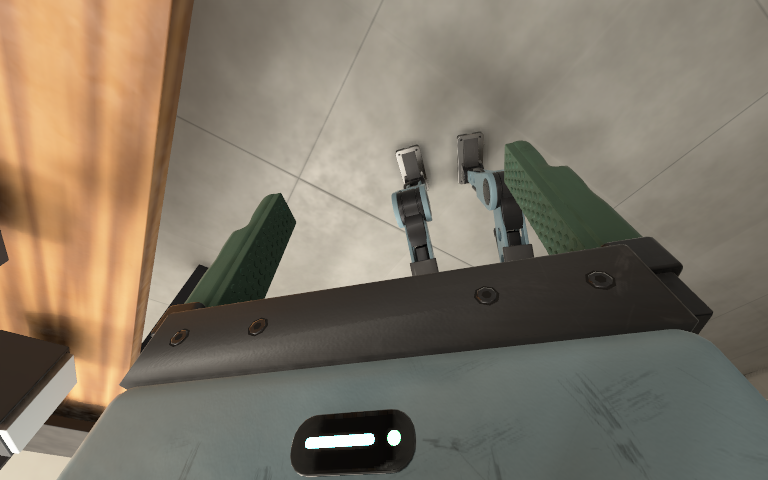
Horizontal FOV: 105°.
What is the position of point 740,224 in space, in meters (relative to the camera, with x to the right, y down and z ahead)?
(1.569, -0.068, 1.302)

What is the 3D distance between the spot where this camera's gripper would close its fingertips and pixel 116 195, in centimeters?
44.5

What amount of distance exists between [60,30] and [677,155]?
164.0cm

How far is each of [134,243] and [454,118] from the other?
0.965 metres

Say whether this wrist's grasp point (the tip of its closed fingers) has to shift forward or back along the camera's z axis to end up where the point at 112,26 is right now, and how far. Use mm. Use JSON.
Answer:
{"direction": "forward", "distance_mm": 131}

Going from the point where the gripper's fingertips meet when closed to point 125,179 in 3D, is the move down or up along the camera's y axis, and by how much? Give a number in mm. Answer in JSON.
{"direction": "up", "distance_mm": 52}

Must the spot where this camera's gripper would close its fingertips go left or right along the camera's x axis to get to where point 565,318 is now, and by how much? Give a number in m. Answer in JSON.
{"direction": "right", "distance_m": 0.028}

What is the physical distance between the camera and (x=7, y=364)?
0.518m

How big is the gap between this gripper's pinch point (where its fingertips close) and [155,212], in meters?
0.453

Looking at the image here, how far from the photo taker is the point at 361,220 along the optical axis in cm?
133.0

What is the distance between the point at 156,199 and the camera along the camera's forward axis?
0.426 meters

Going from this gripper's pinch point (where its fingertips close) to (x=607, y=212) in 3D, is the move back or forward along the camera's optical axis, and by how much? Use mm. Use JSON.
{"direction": "back", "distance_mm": 65}

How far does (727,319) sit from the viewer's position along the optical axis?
172.8 centimetres

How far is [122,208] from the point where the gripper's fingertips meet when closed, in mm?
455

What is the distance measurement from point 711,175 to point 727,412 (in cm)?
169.5

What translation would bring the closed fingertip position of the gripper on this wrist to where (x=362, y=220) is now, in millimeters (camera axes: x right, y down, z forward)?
(-100, -61, 1179)

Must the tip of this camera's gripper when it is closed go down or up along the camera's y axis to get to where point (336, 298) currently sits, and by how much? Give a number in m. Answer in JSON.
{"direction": "down", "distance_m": 0.040}

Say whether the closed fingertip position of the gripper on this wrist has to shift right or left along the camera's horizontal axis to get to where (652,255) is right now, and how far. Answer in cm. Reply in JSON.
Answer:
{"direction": "right", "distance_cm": 6.0}

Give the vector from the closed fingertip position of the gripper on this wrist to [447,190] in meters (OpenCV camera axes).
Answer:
(0.260, -0.178, 1.074)

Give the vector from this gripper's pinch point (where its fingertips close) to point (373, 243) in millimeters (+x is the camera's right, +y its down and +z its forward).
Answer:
(-53, 44, 1264)
